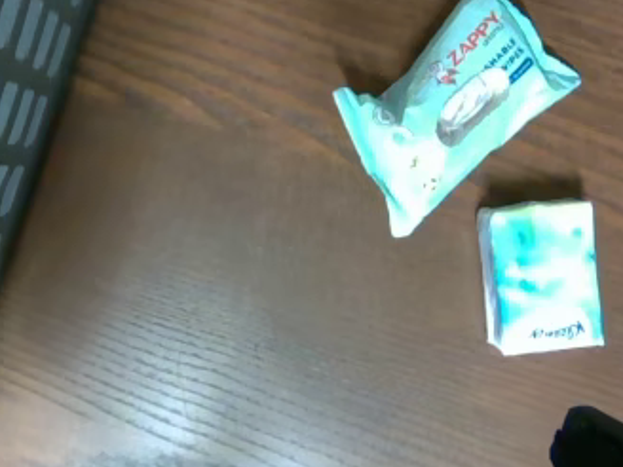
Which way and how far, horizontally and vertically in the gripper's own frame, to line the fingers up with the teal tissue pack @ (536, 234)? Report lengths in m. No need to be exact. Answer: 0.14 m to the right, 0.07 m down.
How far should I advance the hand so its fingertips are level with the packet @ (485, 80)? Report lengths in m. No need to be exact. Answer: About 0.23 m.
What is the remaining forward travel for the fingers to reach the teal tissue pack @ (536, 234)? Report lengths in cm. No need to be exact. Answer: About 20 cm.
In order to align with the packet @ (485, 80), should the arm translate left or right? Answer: Right.
